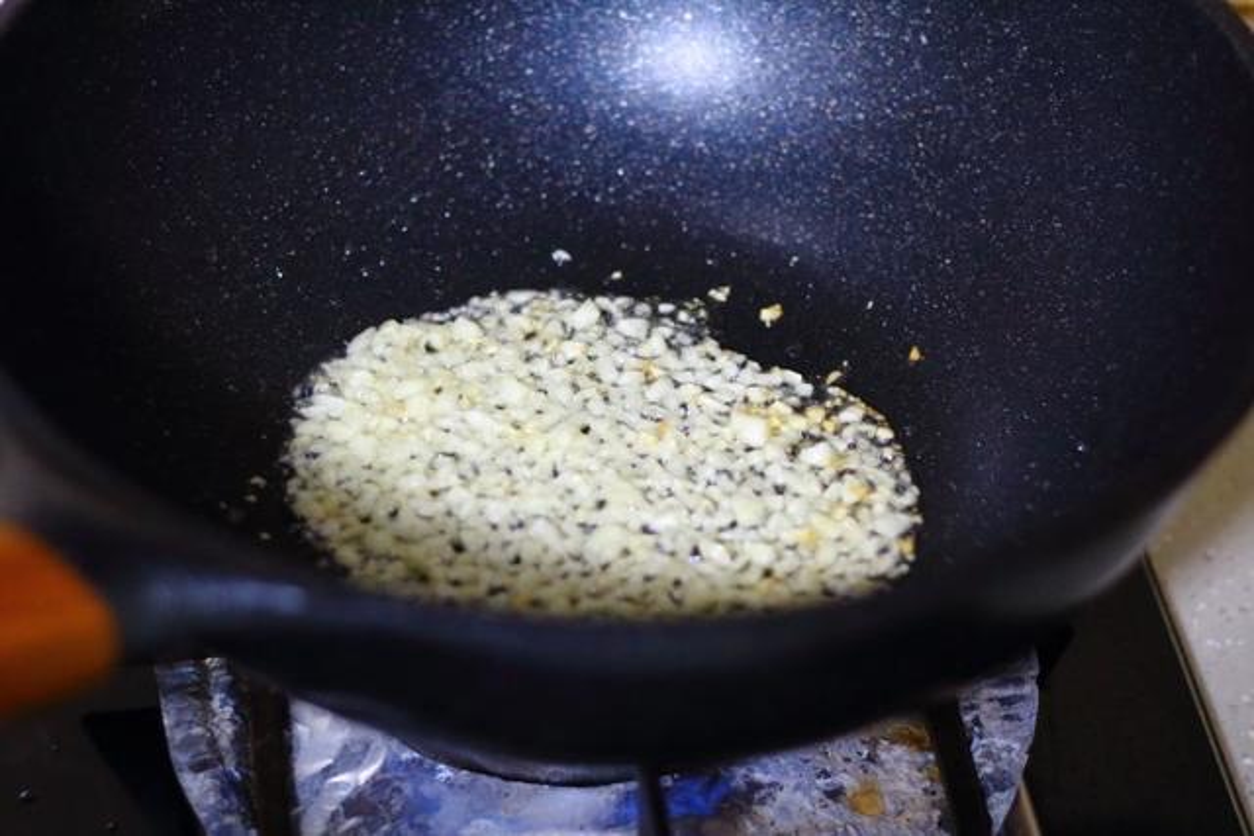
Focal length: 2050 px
(1) Estimate the distance between the camera and the minced garlic.
1: 0.458 m
2: 0.713 m
3: 1.110 m
Solution: 1
(2) If you measured straight from the minced garlic at (592, 463) to point (189, 584) with a ruler, what would you get?
1: 0.143 m
2: 0.252 m
3: 0.081 m
Solution: 1
(3) How far away from the viewer does point (189, 584) sit?
1: 0.330 m
2: 0.574 m
Solution: 1
(4) What's the distance between point (680, 10) and point (831, 8)?
1: 0.040 m
2: 0.164 m
3: 0.081 m
4: 0.020 m
Solution: 1
(5) Let me know the depth of point (561, 371).
1: 0.226 m
2: 0.482 m
Solution: 2
